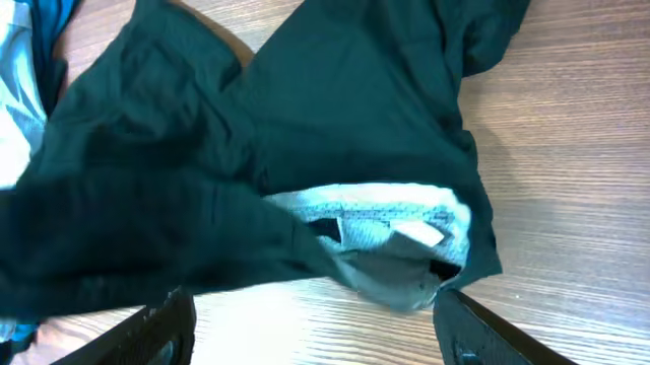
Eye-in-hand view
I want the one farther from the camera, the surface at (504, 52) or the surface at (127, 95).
the surface at (127, 95)

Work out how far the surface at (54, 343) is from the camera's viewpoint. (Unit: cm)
56 cm

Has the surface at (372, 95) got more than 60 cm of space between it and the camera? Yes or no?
no

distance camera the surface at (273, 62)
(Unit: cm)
37 cm

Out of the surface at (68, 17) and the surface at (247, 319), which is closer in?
the surface at (247, 319)

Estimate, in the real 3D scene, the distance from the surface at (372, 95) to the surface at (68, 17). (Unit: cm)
52 cm

